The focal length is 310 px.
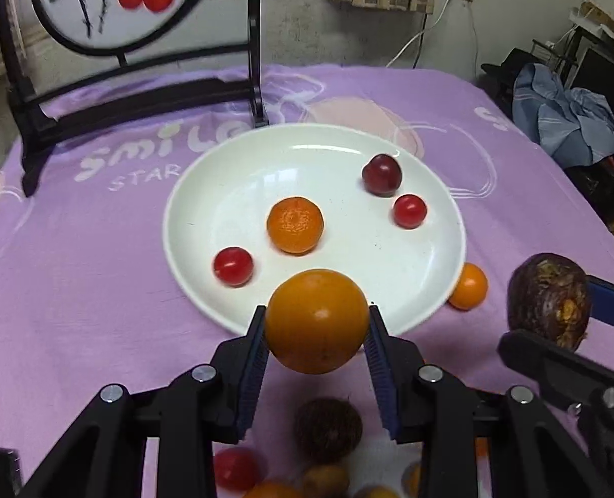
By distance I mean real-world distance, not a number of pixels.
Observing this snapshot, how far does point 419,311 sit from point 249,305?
12.0cm

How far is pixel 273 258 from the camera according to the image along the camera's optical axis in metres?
0.250

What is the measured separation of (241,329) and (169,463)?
0.136 m

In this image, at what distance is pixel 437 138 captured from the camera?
0.370 meters

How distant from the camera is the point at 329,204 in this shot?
0.959ft

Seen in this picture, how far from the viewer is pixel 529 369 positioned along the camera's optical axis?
83mm

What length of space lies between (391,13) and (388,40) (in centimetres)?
10.8

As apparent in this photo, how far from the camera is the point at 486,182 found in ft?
1.069

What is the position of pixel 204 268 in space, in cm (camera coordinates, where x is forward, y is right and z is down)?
(23.4, -8.0, 1.5)

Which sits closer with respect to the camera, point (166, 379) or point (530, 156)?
point (166, 379)

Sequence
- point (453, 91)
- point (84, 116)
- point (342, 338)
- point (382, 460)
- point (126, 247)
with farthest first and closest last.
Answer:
point (453, 91) > point (84, 116) > point (126, 247) > point (382, 460) > point (342, 338)

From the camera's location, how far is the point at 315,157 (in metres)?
0.324

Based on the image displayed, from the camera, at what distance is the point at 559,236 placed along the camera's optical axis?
28.4cm

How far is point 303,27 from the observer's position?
0.822m

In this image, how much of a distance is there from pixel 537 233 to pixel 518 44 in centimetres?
125.8

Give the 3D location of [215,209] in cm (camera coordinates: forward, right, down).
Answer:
(27.6, -8.4, -3.6)

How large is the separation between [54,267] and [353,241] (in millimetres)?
290

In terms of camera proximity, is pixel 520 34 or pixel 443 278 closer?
pixel 443 278

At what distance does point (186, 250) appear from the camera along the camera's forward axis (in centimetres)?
23.2

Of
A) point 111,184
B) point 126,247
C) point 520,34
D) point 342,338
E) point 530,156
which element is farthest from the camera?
point 520,34

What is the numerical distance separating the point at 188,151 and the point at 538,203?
17.17 inches

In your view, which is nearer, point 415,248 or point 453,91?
point 415,248

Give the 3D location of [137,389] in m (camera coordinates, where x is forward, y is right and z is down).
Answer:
(0.180, -0.120, 0.100)
